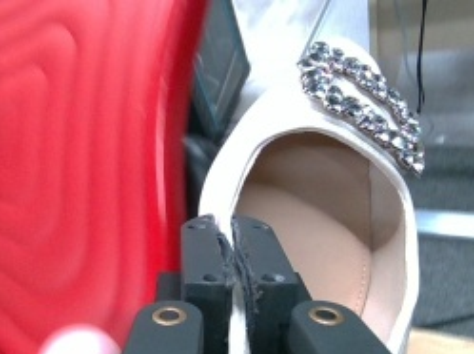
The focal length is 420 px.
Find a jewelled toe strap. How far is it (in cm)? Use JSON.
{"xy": [326, 65], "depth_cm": 13.9}
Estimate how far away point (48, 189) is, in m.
0.224
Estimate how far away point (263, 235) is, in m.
0.107
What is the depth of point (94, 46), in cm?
21.9
